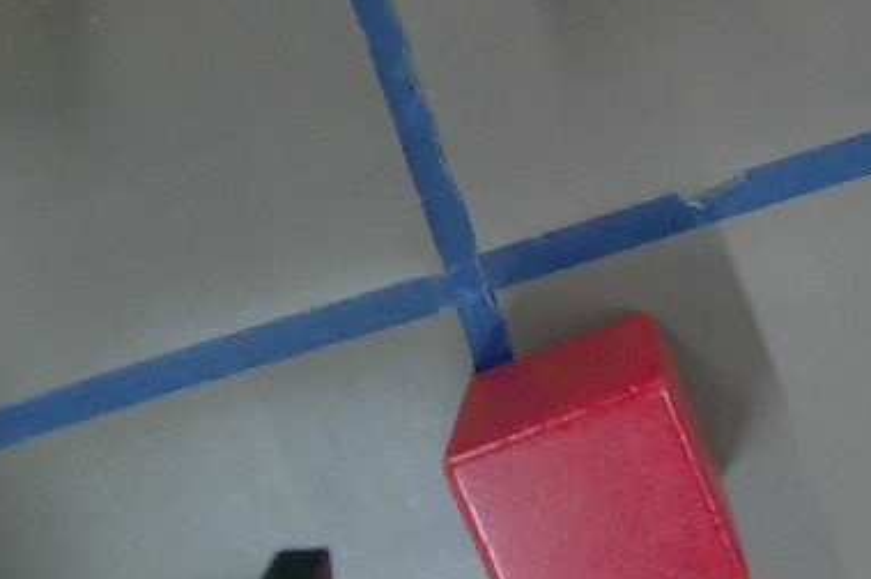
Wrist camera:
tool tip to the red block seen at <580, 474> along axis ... 2.1 in.
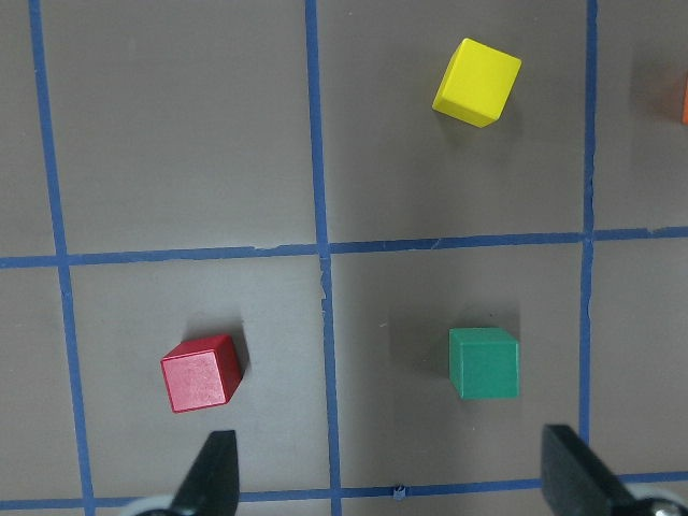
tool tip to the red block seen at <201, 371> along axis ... 10.0 in.
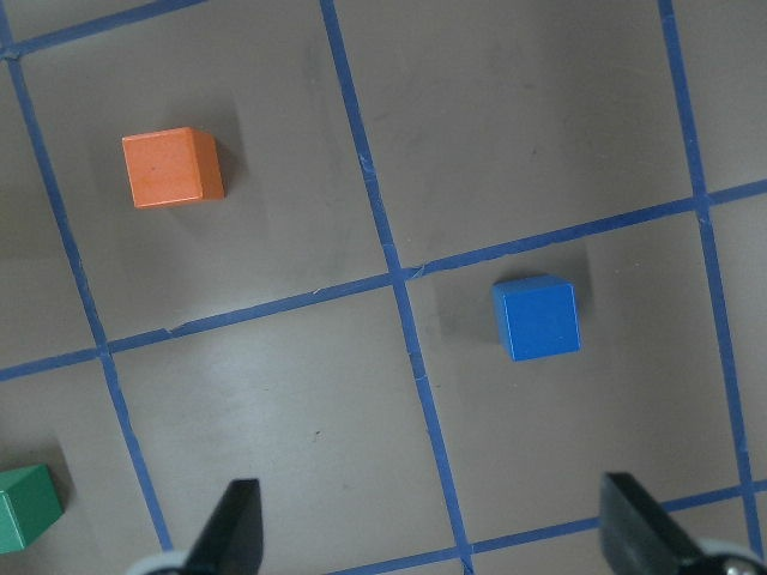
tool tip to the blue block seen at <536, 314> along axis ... 9.0 in.
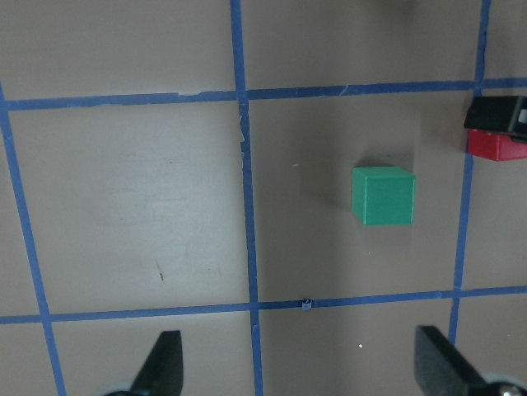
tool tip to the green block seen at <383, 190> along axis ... 8.6 in.
